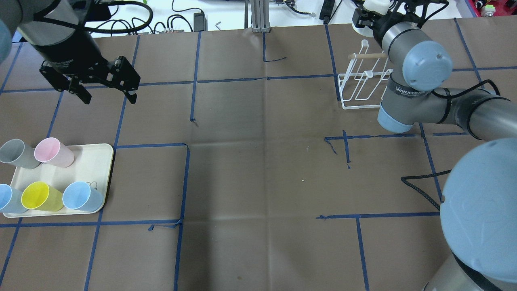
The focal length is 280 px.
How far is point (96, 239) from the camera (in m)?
0.79
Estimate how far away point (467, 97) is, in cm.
53.5
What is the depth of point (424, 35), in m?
0.52
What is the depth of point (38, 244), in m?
0.80
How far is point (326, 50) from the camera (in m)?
1.02
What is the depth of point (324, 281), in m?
0.71
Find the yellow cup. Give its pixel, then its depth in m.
(38, 195), 0.806 m
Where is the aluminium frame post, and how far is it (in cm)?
(259, 9), 97.5 cm
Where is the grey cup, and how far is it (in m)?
(14, 152), 0.861 m
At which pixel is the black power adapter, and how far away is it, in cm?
(200, 23), 119.3 cm
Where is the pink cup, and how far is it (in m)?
(47, 150), 0.860 m
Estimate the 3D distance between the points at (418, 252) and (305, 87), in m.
0.58
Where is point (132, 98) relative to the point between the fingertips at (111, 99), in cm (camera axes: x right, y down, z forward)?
4.8, 0.0, -1.5
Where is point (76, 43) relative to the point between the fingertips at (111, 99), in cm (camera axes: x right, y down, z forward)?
2.8, -5.6, -15.1
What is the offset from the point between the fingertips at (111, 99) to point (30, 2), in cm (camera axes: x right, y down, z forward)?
1.9, -8.0, -22.1
